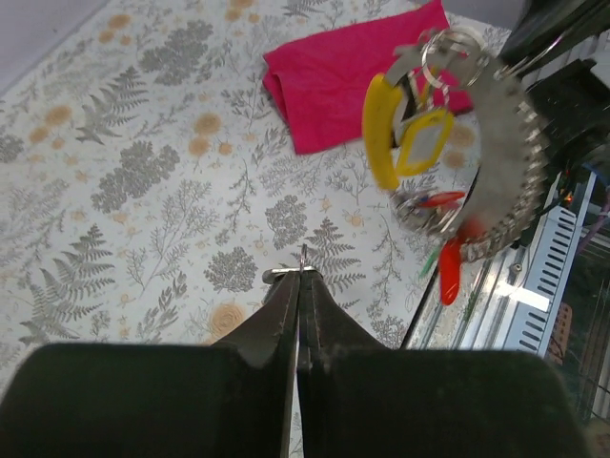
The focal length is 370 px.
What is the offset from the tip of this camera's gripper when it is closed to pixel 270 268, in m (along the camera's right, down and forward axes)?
(-0.040, 0.022, 0.289)

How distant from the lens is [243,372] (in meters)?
0.039

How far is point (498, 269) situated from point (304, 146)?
0.932ft

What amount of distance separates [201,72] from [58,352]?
2.040ft

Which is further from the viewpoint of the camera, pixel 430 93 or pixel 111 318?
pixel 111 318

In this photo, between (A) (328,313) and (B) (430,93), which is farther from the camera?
(B) (430,93)

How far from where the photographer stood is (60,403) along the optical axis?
1.20 inches

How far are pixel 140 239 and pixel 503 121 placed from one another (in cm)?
43.1

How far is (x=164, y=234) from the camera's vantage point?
464 mm

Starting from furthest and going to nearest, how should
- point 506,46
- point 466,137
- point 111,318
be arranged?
point 466,137
point 111,318
point 506,46

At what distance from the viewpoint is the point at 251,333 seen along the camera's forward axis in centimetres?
8.4

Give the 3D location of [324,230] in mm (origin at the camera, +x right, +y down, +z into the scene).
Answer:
(21, -4, 455)

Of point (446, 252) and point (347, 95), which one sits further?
point (347, 95)

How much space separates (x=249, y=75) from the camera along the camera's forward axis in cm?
57.1

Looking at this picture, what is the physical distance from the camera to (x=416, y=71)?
0.149 metres

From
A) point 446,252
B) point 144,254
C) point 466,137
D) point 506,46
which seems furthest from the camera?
point 466,137

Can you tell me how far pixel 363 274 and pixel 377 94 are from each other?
29.5cm

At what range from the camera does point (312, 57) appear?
1.761ft

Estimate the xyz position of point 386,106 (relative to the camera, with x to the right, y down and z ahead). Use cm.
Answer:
(3.4, -5.4, 15.8)

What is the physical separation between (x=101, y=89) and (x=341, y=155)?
1.299ft

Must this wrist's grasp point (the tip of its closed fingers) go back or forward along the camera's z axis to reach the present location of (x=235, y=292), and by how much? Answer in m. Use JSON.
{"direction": "forward", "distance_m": 0.279}

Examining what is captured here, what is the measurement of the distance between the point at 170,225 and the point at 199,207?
43 mm

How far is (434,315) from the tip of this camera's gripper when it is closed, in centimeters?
30.3

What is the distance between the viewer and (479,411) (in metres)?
0.030

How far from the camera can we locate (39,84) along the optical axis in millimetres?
588

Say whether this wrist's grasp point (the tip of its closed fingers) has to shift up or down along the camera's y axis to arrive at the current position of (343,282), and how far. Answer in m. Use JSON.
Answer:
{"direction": "down", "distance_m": 0.038}

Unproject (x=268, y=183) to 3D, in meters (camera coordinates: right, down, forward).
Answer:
(-0.051, -0.066, 0.487)
